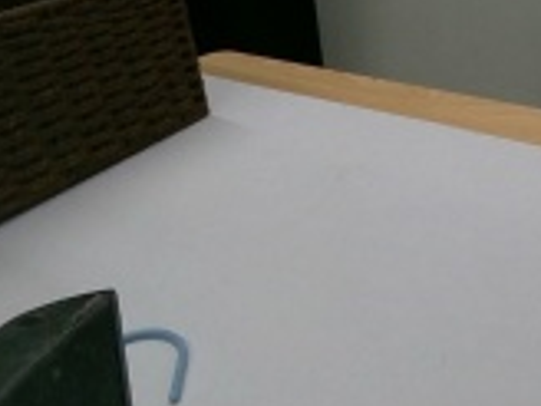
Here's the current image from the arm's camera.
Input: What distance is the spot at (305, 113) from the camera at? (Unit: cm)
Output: 57.8
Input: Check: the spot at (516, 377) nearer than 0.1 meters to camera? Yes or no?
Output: No.
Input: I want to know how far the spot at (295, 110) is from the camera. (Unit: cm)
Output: 59.1
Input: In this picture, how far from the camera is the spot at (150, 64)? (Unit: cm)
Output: 55.9
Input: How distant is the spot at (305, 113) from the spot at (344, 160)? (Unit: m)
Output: 0.093
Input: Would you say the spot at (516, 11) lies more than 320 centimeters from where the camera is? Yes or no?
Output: No.
